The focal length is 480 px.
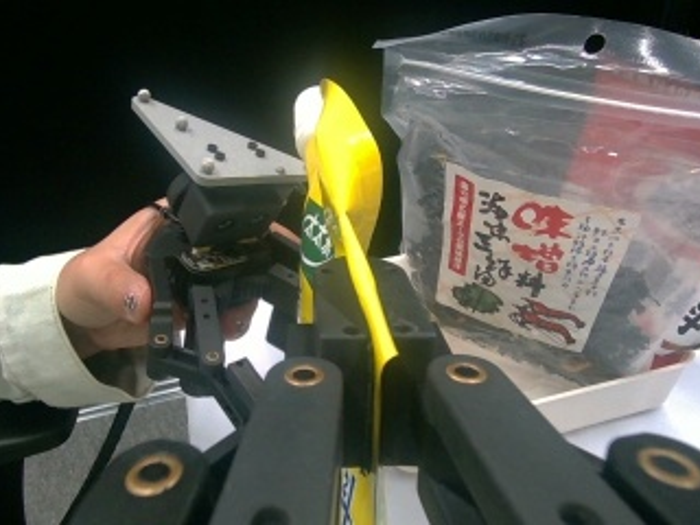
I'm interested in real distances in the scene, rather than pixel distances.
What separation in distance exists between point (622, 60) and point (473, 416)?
19.7 centimetres

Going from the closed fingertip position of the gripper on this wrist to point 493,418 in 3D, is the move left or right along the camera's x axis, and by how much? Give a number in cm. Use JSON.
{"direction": "right", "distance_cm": 1.7}

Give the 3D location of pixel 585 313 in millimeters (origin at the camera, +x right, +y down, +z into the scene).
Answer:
(139, 31, 293)

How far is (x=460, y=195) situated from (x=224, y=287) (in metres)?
0.145

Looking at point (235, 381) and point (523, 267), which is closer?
point (235, 381)

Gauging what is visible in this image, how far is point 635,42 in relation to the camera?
19.7 cm

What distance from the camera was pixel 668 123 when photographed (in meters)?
0.201

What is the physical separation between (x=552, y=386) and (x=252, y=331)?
0.264m

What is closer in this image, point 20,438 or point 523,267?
point 523,267

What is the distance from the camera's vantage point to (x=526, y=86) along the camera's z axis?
22.1 cm

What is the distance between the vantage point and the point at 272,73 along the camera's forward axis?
639 mm

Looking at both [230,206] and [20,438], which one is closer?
[230,206]

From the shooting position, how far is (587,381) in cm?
33.4

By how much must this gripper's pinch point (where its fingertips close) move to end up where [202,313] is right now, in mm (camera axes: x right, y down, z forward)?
(-66, 16, 95)

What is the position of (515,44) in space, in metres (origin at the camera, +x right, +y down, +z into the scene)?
(0.073, -0.098, 0.218)

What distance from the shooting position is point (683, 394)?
371mm

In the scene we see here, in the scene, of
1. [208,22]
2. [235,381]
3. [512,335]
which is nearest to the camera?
[235,381]

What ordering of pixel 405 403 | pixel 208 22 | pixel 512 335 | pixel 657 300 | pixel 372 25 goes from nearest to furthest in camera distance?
pixel 405 403, pixel 657 300, pixel 512 335, pixel 208 22, pixel 372 25

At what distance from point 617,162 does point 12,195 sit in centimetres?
70.9

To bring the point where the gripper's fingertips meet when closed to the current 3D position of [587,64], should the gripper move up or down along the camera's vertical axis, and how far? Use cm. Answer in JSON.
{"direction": "up", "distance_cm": 9.0}

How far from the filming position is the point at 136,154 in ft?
2.102

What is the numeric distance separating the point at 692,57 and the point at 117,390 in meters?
0.341

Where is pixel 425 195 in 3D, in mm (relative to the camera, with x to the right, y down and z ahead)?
(46, -41, 299)

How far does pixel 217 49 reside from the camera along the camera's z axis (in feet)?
1.979

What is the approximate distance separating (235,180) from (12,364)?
0.200m

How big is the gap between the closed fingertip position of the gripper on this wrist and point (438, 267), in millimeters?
233

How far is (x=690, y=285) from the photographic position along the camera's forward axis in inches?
10.11
